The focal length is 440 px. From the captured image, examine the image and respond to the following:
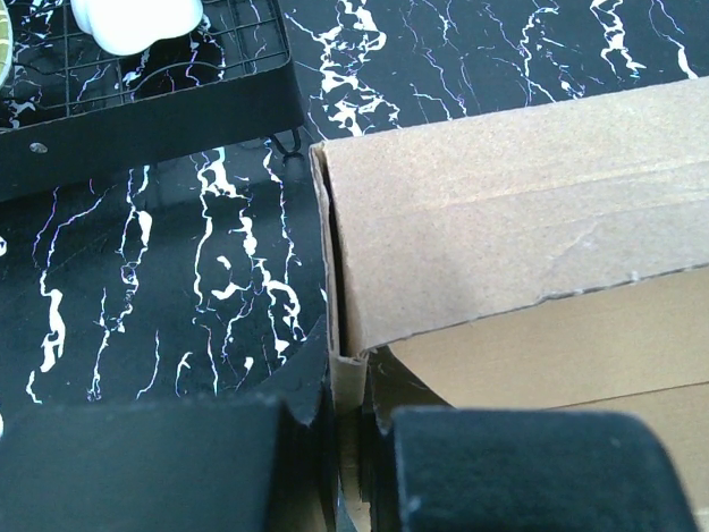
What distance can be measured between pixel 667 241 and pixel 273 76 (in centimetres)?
21.8

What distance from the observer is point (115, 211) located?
302 millimetres

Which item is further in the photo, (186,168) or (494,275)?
(186,168)

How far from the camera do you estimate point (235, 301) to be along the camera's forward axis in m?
0.271

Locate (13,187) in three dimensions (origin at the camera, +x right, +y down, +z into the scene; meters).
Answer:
(-0.210, -0.048, 0.272)

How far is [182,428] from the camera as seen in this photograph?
34 mm

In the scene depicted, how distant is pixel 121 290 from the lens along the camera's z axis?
10.96 inches

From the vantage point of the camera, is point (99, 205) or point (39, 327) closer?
point (39, 327)

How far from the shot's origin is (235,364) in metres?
0.256

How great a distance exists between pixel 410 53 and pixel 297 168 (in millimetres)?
133

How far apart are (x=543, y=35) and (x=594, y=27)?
4.1 centimetres

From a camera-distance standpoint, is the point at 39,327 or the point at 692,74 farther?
the point at 692,74

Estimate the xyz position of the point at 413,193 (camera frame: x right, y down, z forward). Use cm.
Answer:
(1.2, -1.5, 9.3)

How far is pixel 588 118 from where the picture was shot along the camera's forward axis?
4.22 inches

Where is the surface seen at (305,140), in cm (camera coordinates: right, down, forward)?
(-3.5, -9.0, 31.7)

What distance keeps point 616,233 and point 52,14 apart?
48.2 centimetres

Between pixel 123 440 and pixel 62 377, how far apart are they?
0.277 m

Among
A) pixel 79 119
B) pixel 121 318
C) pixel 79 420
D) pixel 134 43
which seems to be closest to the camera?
pixel 79 420

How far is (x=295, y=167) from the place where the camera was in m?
0.308

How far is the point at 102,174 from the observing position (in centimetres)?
28.0

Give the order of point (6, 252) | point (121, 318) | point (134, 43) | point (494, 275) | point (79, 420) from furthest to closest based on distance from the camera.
point (134, 43), point (6, 252), point (121, 318), point (494, 275), point (79, 420)

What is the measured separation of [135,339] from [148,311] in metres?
0.018

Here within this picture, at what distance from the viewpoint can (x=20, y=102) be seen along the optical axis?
0.346 metres
